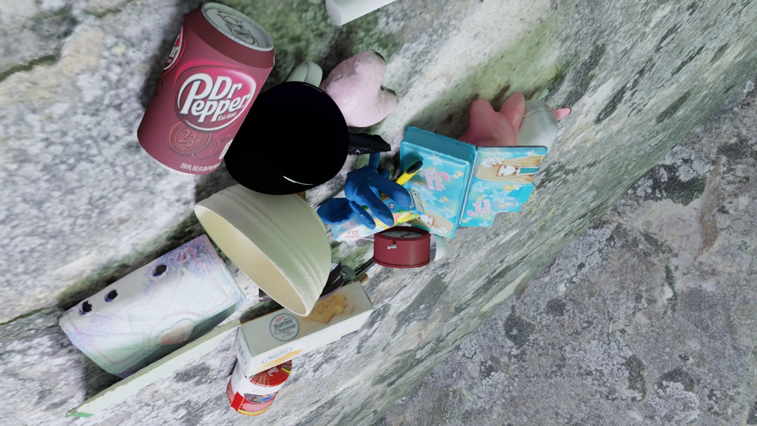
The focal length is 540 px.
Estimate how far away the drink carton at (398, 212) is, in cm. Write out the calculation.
Edges: (334, 239), (419, 198)
Actual size ≈ 12.7 cm
Size in the image = √((419 - 334)² + (239 - 198)²) = 94 px
Depth = focal length × actual size / size in the image = 540 × 12.7 / 94 = 73.0 cm
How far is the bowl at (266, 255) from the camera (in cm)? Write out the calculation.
Edges: (197, 203), (312, 309)
Actual size ≈ 15.5 cm
Size in the image = √((312 - 197)² + (309 - 203)²) = 156 px
Depth = focal length × actual size / size in the image = 540 × 15.5 / 156 = 53.7 cm
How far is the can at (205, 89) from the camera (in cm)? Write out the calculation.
Edges: (244, 14), (166, 167)
Actual size ≈ 12.3 cm
Size in the image = √((244 - 166)² + (167 - 14)²) = 172 px
Depth = focal length × actual size / size in the image = 540 × 12.3 / 172 = 38.6 cm
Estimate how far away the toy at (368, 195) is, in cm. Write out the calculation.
Edges: (325, 223), (386, 172)
Actual size ≈ 9.5 cm
Size in the image = √((386 - 325)² + (223 - 172)²) = 80 px
Depth = focal length × actual size / size in the image = 540 × 9.5 / 80 = 64.1 cm
